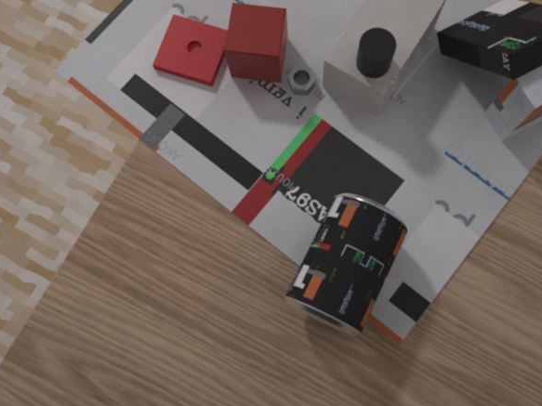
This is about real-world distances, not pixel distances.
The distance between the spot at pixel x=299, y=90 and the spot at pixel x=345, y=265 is 20.2 cm.
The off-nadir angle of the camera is 15 deg.
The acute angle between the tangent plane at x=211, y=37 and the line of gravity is 90 deg.
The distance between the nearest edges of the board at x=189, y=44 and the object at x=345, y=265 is 18.0 cm.
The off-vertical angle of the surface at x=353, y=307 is 56 deg.
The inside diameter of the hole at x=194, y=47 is 1.5 cm.
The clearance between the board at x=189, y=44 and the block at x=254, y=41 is 0.6 cm.
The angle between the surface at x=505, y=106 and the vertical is 0 deg.
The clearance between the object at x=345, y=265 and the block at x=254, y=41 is 14.2 cm.
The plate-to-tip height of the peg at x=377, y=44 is 3.1 cm.
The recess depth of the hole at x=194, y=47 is 0.5 cm.
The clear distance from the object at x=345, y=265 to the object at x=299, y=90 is 12.2 cm.
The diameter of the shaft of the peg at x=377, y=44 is 3.3 cm.
